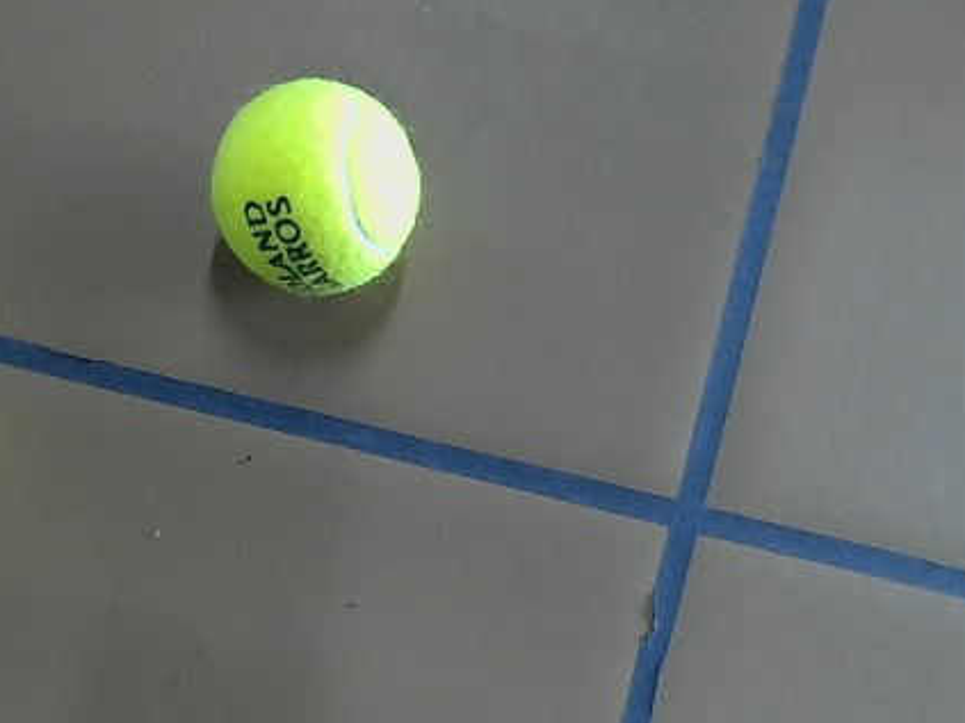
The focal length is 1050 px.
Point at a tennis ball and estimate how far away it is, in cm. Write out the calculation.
Location: (315, 174)
Edge pixels: (240, 111), (390, 261)
Span in pixels = sqrt((390 - 240)^2 + (261 - 111)^2) = 212 px
Physical span: about 6.6 cm
Distance = focal length * physical span / span in pixels = 1050 * 6.6 / 212 = 32.7 cm
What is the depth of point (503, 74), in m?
0.38
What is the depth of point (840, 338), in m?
0.38
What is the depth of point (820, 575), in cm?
37.7
